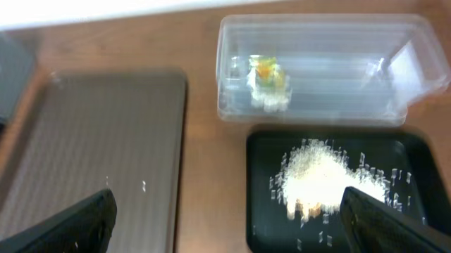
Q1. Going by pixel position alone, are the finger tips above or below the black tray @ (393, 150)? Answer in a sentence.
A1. In the frame, the finger tips are below the black tray @ (393, 150).

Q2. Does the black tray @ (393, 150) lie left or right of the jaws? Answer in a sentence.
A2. Relative to the gripper, the black tray @ (393, 150) is on the right.

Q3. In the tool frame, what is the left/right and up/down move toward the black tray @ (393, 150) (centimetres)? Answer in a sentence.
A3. To center the black tray @ (393, 150) on the tool axis, the gripper moves 27.1 centimeters to the right and 11.6 centimeters down.

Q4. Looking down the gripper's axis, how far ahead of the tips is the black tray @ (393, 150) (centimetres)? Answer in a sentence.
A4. The axial distance from the jaws to the black tray @ (393, 150) is 24.5 centimeters.

